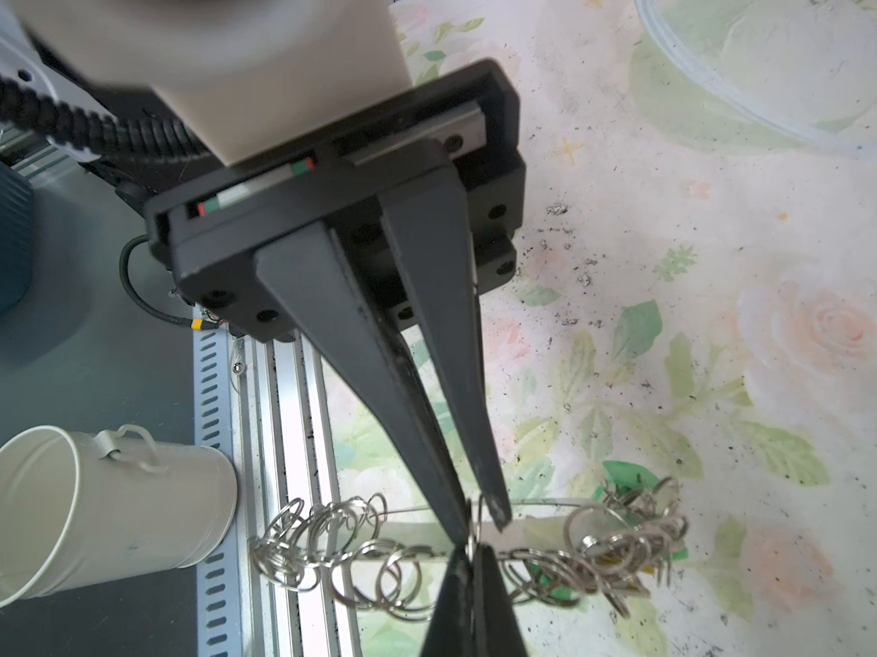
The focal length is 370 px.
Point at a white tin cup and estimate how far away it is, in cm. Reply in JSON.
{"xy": [93, 507], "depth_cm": 21.9}
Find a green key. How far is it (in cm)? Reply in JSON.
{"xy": [625, 474], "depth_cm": 25.8}
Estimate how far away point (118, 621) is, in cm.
31.1
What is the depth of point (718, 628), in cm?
22.3
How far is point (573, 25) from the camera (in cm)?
39.3
